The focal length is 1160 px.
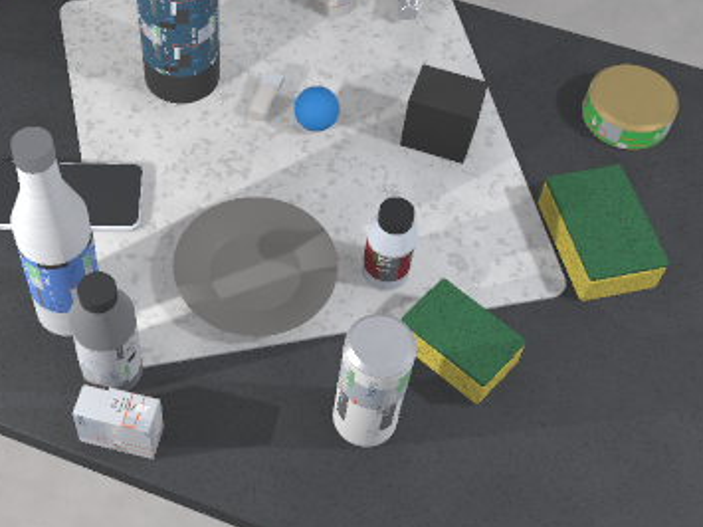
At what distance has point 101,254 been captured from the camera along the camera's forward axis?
103.4cm

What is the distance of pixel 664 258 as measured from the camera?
1.036 metres

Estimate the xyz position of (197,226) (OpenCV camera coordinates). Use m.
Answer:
(-0.140, -0.033, 1.040)

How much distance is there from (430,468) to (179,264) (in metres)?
0.280

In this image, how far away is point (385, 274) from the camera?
1016mm

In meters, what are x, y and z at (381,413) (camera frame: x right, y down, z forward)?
(0.022, 0.116, 0.902)

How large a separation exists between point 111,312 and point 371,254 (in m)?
0.243

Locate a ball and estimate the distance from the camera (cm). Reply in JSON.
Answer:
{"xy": [315, 107], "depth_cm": 109.4}

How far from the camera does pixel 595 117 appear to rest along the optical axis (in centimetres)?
113.9

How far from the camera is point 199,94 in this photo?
3.711 ft

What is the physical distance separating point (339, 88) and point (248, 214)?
0.188 metres

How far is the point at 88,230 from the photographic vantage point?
2.940 ft

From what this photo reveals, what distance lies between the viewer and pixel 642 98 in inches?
44.93

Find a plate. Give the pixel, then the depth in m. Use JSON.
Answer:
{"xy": [256, 266], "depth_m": 1.036}

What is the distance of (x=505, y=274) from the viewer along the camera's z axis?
1058mm
